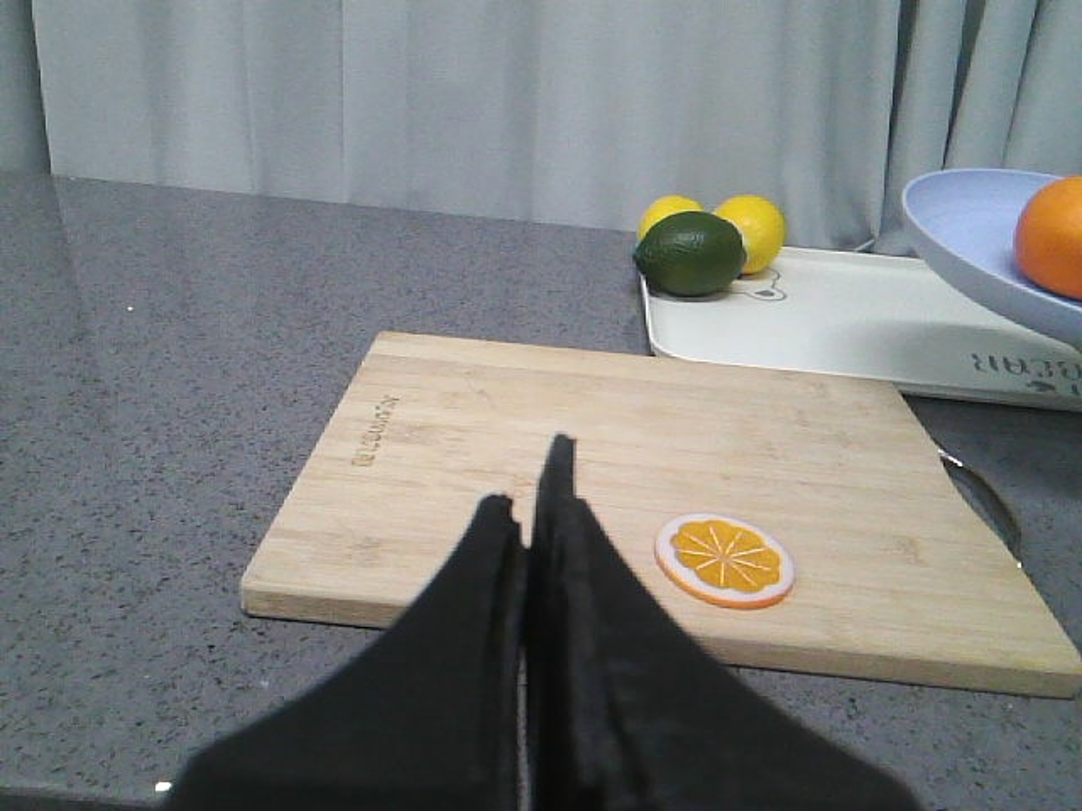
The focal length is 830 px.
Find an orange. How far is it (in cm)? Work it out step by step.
Pixel: (719, 558)
Edges: (656, 539), (792, 584)
Size in pixels = √((792 − 656)² + (584 − 539)²) = 143 px
True size ≈ 5.9 cm
Distance = focal length × true size ÷ size in pixels = 830 × 5.9 ÷ 143 = 34.2 cm
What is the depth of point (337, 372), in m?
0.523
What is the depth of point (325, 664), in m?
0.314
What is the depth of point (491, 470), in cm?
40.9
